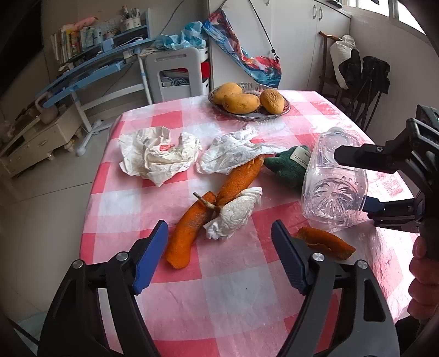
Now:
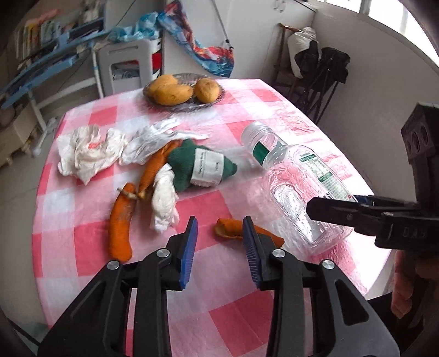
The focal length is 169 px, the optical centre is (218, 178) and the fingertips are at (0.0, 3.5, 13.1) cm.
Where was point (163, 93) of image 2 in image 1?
[233, 101]
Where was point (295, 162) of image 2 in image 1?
[364, 175]
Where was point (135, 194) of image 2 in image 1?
[213, 204]
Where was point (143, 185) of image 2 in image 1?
[224, 197]
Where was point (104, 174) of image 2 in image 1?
[177, 178]
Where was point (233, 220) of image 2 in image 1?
[312, 228]
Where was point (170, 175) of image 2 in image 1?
[256, 191]
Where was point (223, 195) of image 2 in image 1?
[301, 206]
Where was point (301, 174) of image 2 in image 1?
[368, 186]
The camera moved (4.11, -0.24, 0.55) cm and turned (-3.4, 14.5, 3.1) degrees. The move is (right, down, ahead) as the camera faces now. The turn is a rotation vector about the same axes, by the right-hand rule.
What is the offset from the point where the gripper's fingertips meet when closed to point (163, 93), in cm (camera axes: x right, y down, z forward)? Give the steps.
Match in image 1: (233, 101)
Lens distortion: too large to triangulate
Depth ≈ 23.6 cm
Right of the camera ≈ -8.8 cm
Down from the camera ≈ -13.6 cm
From the fingertips = (right, down, depth) − fingertips = (-8.8, -13.6, 23.6) − (0.0, 3.5, 13.1) = (-8.8, -17.1, 10.5) cm
Between the fingers? no
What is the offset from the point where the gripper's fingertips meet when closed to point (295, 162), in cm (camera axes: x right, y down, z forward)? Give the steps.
Match in image 1: (364, 175)
Lens distortion: too large to triangulate
Depth ≈ 14.1 cm
Right of the camera ≈ 6.9 cm
Down from the camera ≈ -1.5 cm
From the fingertips = (right, down, depth) − fingertips = (6.9, -1.5, 14.1) − (0.0, 3.5, 13.1) = (6.9, -5.0, 1.0) cm
Between the fingers? no
